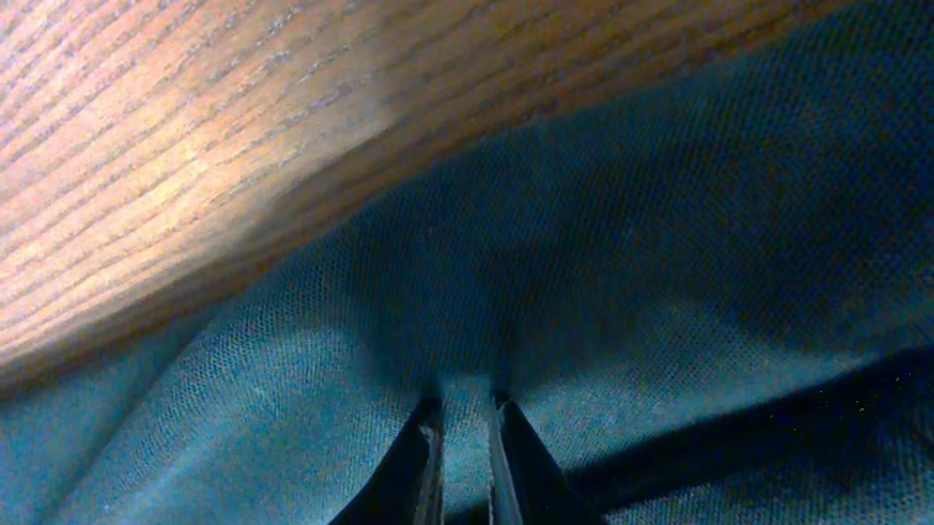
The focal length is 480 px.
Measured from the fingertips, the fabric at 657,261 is 5.1 centimeters away.
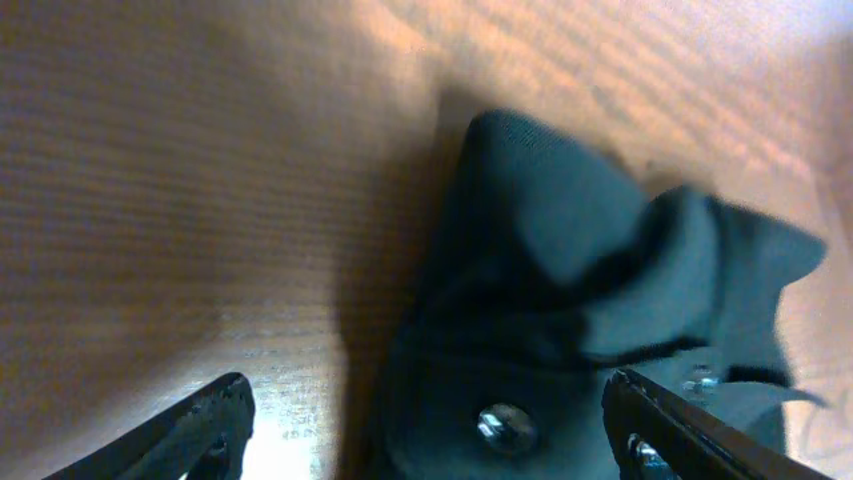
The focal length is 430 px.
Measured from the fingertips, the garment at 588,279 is 5.9 centimeters away.
